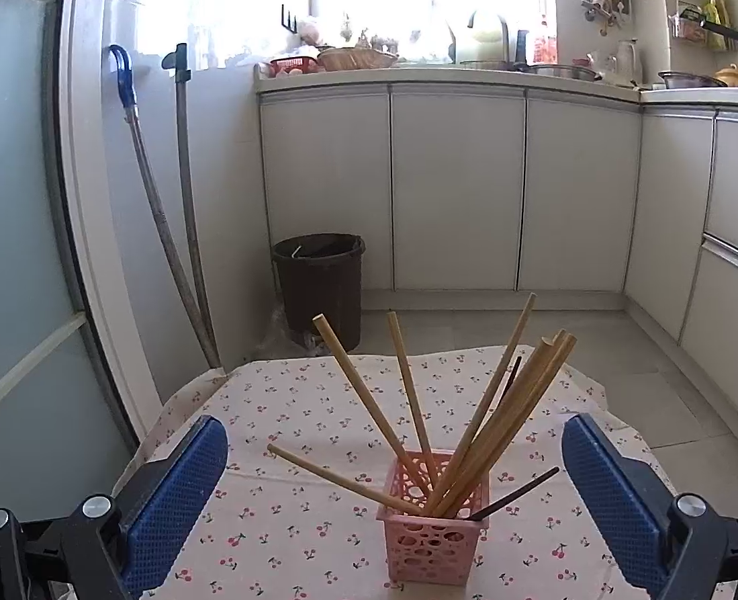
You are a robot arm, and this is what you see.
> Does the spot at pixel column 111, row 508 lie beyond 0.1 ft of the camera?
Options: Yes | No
Yes
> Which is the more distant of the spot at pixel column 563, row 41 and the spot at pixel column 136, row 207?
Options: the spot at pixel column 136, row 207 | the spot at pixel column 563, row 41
the spot at pixel column 563, row 41
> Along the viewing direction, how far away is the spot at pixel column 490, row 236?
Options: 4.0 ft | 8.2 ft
4.0 ft
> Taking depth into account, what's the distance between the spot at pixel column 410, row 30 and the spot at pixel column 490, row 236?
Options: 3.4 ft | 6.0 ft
3.4 ft
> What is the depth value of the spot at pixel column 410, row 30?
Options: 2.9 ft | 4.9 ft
4.9 ft
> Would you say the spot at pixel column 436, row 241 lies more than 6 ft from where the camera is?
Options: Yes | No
No
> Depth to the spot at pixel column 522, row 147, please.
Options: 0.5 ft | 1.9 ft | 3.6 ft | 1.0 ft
3.6 ft
